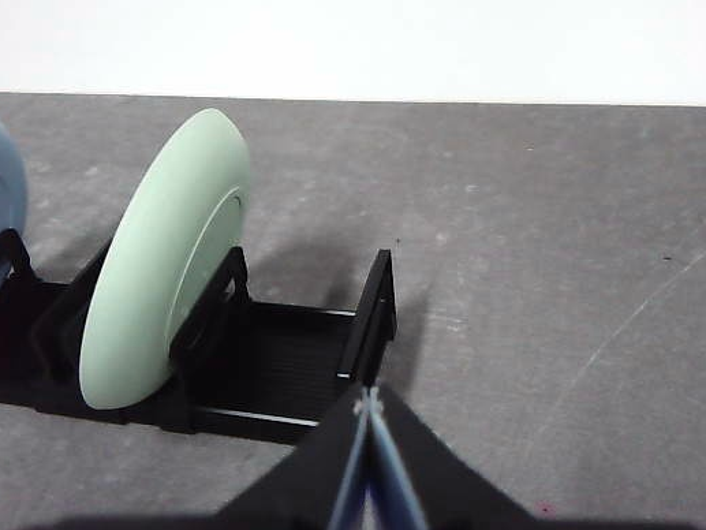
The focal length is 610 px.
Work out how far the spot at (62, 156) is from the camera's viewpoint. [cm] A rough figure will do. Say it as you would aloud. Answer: seventy-four centimetres
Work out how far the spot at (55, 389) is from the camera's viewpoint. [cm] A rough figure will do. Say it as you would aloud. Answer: forty-two centimetres
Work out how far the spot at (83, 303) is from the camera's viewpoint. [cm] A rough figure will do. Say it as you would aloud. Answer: forty-one centimetres
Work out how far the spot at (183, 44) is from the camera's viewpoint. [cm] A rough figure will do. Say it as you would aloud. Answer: eighty-one centimetres
